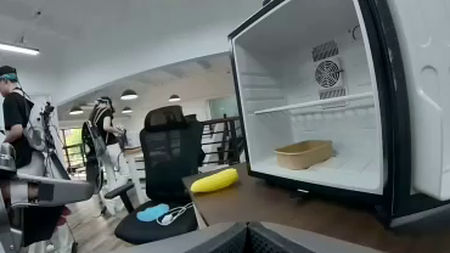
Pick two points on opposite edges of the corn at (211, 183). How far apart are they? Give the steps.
True size: about 15.7 cm
Edge pixels: (192, 191), (237, 173)
Size in pixels = sqrt((237 - 192)^2 + (191 - 173)^2) = 48 px
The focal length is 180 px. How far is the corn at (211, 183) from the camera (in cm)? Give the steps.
Distance = focal length * true size / size in pixels = 180 * 15.7 / 48 = 58.9 cm
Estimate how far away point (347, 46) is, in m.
0.475
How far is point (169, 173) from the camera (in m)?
1.259
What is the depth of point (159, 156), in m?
1.280
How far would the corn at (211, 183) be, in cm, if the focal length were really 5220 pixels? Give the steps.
Distance = focal length * true size / size in pixels = 5220 * 15.7 / 48 = 1707.4 cm
